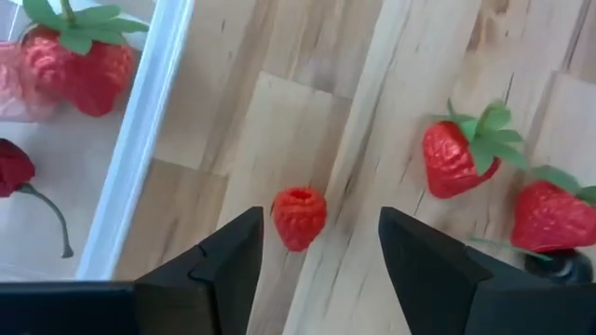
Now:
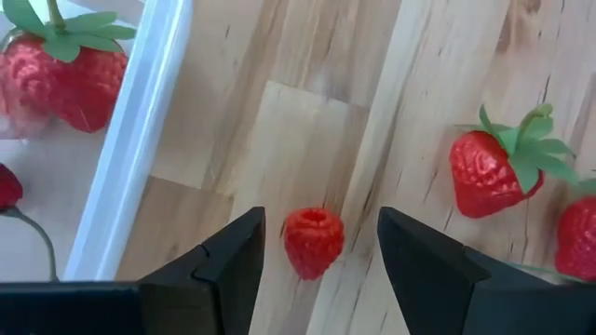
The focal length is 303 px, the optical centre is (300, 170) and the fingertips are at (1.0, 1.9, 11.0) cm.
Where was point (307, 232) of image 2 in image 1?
[294, 209]
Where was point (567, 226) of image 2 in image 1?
[522, 206]
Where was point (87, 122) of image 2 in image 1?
[96, 108]
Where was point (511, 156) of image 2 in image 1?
[471, 144]
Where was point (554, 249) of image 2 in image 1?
[511, 226]
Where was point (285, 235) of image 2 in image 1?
[274, 212]
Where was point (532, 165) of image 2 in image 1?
[488, 152]
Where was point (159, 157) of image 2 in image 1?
[161, 141]
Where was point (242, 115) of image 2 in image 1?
[237, 103]
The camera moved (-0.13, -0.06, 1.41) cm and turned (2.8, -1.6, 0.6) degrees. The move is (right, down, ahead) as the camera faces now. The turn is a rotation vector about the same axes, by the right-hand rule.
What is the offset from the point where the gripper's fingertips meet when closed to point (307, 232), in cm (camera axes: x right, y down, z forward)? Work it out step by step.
Match in image 1: (294, 209)
Lens distortion: small
Without the rotation = (294, 209) rotated by (-2.8, 1.6, -0.6) degrees = (303, 224)
Parallax in y = 224 - 232 = -8 px, too small to triangulate
Depth by eye: about 11.0 cm
Right of the camera = (x - centre x) * depth / focal length = (307 - 300) * 11.0 / 303 = 0.3 cm
Down from the camera = (y - centre y) * depth / focal length = (232 - 170) * 11.0 / 303 = 2.3 cm
From the fingertips = (right, down, depth) - fingertips = (0.3, 2.3, 11.0) - (1.0, 1.9, 11.0) = (-0.7, 0.4, 0.0) cm
If I closed now, would that point be between the fingertips? yes
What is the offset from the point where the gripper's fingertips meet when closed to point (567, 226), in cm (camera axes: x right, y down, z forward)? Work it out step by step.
Match in image 1: (522, 206)
Lens distortion: small
Without the rotation = (522, 206) rotated by (-2.8, 1.6, -0.6) degrees = (537, 220)
Parallax in x = 537 - 567 = -30 px
Pixels from centre = 537 - 300 = 237 px
Depth = (focal length * move right - pixels from centre * move ahead) / parallax = (303 * (-0.13) - 237 * 1.41) / (-30) = (-39.39 - 334.17) / (-30) = -373.56 / (-30) = 12.5 cm
Right of the camera: about 11.2 cm
Down from the camera: about 2.4 cm
From the fingertips = (right, down, depth) - fingertips = (11.2, 2.4, 12.5) - (1.0, 1.9, 11.0) = (10.2, 0.5, 1.5) cm
If I closed now, would that point be between the fingertips? no
